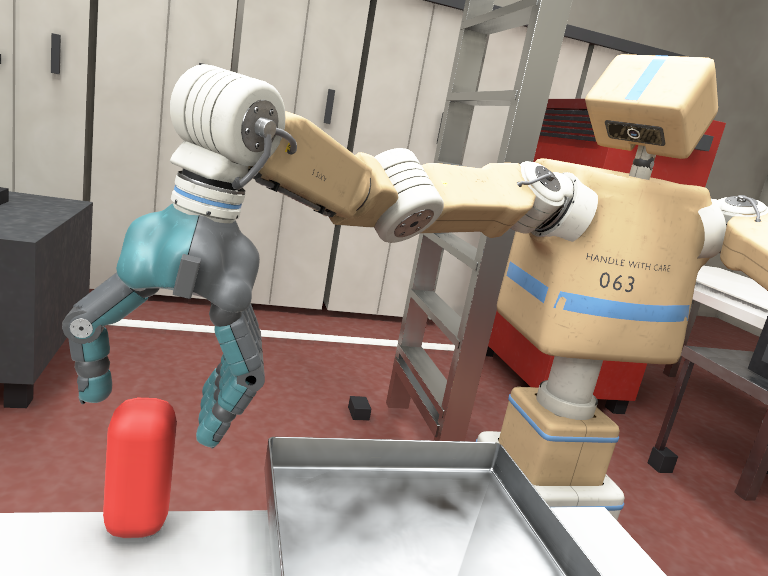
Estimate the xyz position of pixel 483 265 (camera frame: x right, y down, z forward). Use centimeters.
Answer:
(32.8, -7.4, 187.3)

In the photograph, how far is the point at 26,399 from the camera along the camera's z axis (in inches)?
86.88

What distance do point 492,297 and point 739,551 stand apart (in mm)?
1398

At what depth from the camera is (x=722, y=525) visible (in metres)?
2.303

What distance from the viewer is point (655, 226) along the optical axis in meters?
1.059

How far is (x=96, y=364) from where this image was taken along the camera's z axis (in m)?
0.513

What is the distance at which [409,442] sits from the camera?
0.752 meters

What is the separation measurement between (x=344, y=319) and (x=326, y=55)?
1674 mm

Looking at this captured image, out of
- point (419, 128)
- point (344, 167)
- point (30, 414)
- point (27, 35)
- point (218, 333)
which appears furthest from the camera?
point (419, 128)

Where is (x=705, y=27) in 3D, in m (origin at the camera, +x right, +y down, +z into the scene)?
(2.839, -2.300, 5.019)

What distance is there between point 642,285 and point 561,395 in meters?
0.295

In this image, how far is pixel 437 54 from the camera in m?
3.512

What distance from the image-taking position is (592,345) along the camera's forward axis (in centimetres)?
108.4

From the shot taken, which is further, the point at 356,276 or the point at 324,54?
the point at 356,276

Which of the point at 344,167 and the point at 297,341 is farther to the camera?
the point at 297,341

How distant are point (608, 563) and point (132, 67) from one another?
10.999 ft

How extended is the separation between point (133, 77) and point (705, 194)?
303.7 cm

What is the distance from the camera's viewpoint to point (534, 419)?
121.1 cm

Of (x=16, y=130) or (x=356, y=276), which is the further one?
(x=356, y=276)

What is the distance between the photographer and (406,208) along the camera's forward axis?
2.359 ft

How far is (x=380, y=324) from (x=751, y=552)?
7.808ft

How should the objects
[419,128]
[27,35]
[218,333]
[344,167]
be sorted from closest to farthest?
[218,333] → [344,167] → [27,35] → [419,128]

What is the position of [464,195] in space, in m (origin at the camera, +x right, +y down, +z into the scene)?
(0.117, -0.135, 0.827)
